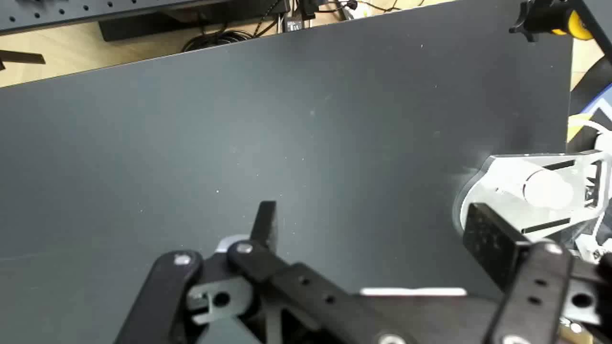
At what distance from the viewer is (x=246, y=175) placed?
1.820 ft

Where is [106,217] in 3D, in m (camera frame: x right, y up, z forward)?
(-0.311, -0.067, 0.541)

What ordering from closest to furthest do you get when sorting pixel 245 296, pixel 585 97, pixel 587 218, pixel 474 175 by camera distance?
1. pixel 245 296
2. pixel 474 175
3. pixel 587 218
4. pixel 585 97

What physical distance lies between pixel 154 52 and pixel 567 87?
113.9 centimetres

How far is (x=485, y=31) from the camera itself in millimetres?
535

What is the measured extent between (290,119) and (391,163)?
0.183m

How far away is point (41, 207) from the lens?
1.714ft

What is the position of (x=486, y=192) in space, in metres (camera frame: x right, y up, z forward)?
(0.303, -0.032, 0.598)

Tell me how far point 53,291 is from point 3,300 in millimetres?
74

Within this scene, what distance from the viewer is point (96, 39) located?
1134 millimetres

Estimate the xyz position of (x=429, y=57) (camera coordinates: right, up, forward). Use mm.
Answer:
(186, 178, 536)

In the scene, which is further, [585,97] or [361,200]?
[585,97]

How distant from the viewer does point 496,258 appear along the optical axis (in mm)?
134

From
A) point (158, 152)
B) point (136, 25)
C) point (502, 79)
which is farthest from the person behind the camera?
point (136, 25)

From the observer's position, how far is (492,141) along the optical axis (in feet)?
1.939

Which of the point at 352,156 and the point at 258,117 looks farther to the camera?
the point at 352,156

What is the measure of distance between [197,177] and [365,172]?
26.8 cm

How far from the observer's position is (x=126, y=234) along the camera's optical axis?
555 mm

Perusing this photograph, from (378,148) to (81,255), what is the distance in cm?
50.2

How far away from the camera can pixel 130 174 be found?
52.7cm

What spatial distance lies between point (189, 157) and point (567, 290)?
509 millimetres

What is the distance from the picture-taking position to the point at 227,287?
11.2 centimetres

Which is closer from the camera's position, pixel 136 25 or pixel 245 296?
pixel 245 296
